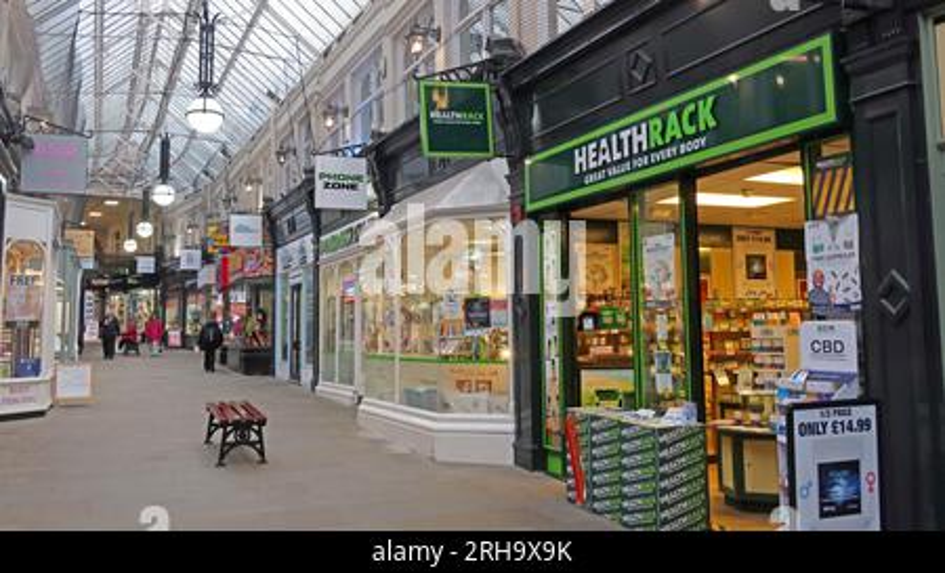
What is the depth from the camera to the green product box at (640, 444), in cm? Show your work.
Edge pixels: (621, 448), (655, 440)
Physical size parallel to the image plane ≈ 27.8 cm
Size in pixels = √((655 − 621)² + (448 − 440)²) = 35 px
Focal length ≈ 790 px
Distance = focal length × physical size ÷ size in pixels = 790 × 27.8 ÷ 35 = 627.5 cm
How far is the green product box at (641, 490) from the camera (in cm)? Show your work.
Edge pixels: (621, 491), (656, 486)
Physical size parallel to the image plane ≈ 28.4 cm
Size in pixels = √((656 − 621)² + (491 − 486)²) = 35 px
Distance = focal length × physical size ÷ size in pixels = 790 × 28.4 ÷ 35 = 641.0 cm
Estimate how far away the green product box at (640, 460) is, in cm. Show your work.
Edge pixels: (621, 464), (655, 456)
Physical size parallel to the image plane ≈ 28.1 cm
Size in pixels = √((655 − 621)² + (464 − 456)²) = 35 px
Distance = focal length × physical size ÷ size in pixels = 790 × 28.1 ÷ 35 = 634.3 cm
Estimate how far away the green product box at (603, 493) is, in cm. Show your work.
Edge pixels: (590, 494), (619, 490)
Physical size parallel to the image plane ≈ 25.4 cm
Size in pixels = √((619 − 590)² + (494 − 490)²) = 29 px
Distance = focal length × physical size ÷ size in pixels = 790 × 25.4 ÷ 29 = 691.9 cm
